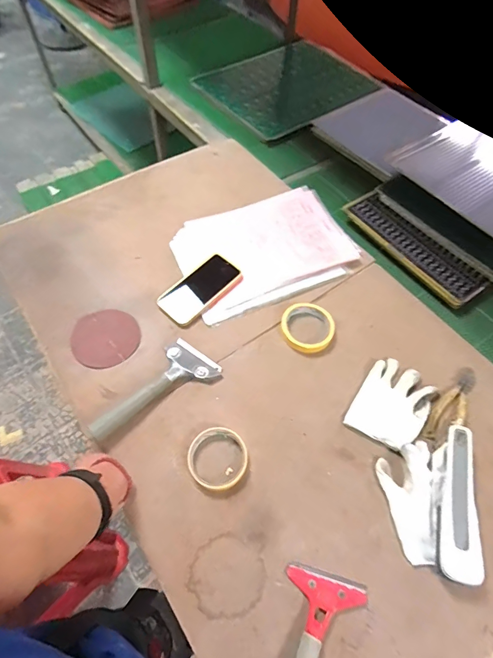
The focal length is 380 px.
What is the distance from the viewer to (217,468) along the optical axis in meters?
0.556

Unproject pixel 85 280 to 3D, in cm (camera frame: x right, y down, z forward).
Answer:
(-31.0, -9.3, 72.4)

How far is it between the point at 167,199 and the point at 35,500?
678 millimetres

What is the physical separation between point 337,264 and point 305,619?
0.588 meters

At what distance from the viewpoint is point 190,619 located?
46.9 cm

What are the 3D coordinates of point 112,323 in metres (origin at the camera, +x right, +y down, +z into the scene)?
(-0.243, -0.010, 0.682)

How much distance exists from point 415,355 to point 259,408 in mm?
295

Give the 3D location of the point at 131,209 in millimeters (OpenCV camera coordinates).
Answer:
(-257, -266, 837)

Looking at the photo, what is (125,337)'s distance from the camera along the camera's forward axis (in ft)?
2.192

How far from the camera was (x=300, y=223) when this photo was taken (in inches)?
32.09

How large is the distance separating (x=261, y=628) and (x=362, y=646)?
122 millimetres

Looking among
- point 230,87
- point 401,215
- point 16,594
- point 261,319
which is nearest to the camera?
point 16,594

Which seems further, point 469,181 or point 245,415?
point 469,181

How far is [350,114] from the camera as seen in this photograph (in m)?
1.128

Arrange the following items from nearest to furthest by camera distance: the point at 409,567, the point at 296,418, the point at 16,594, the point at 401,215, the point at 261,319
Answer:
the point at 16,594 < the point at 409,567 < the point at 296,418 < the point at 261,319 < the point at 401,215

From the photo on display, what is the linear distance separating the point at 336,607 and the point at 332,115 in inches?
46.83

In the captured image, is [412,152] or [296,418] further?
[412,152]

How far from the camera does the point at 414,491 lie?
1.763ft

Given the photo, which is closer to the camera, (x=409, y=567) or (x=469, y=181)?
(x=409, y=567)

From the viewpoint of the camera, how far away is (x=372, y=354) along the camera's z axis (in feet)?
2.181

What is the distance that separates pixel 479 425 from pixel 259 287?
0.434m

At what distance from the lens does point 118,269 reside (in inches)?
28.89

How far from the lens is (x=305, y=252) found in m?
0.775
